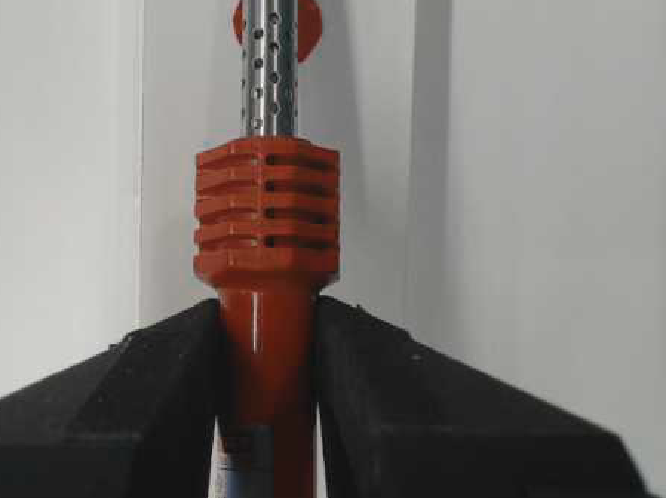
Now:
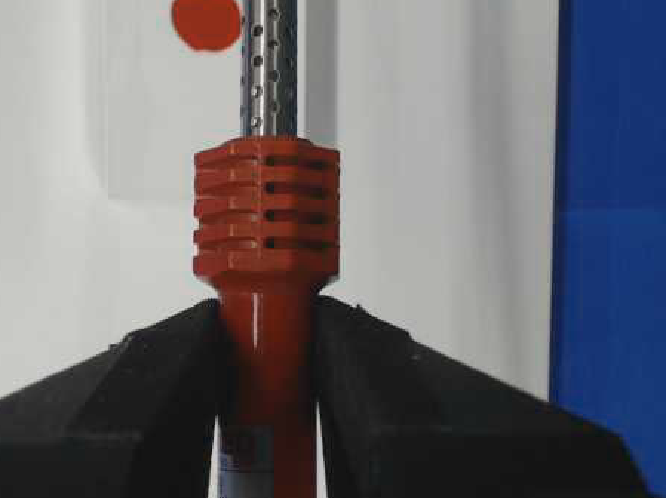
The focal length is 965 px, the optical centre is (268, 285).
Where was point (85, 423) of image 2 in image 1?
on the gripper
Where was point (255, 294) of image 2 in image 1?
moved
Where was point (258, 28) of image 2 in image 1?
moved
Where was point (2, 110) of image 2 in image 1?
out of view
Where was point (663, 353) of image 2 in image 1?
out of view
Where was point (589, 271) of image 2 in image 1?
out of view
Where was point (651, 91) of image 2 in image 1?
out of view
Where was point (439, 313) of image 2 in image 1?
out of view
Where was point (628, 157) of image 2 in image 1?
out of view
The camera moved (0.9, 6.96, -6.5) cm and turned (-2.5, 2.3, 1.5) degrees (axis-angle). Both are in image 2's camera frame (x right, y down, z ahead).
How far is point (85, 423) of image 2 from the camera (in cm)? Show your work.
Same point in image 1: it moves with the camera, so can't triangulate
Depth by eye ~ 8.8 cm
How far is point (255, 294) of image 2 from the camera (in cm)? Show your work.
Same point in image 1: it moved, so can't triangulate
Depth by eye ~ 15.2 cm
